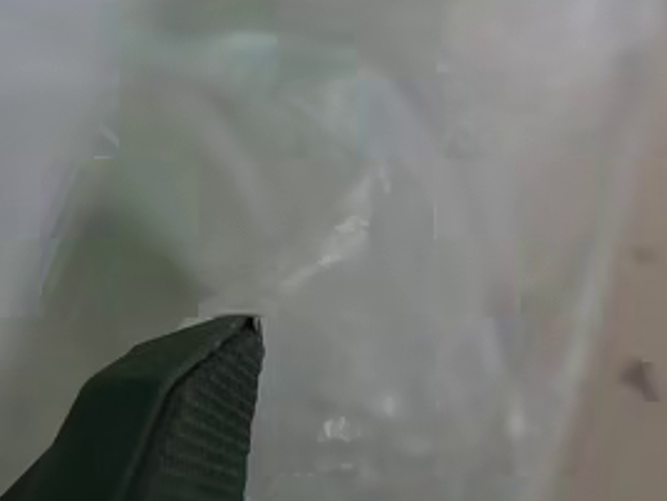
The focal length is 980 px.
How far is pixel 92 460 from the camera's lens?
0.071 m

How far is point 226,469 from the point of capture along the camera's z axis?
9.2cm

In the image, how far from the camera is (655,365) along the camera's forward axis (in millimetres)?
178

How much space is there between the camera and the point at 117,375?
0.084 metres

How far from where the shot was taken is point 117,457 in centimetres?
7.1

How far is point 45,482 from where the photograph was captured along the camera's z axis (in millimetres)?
70
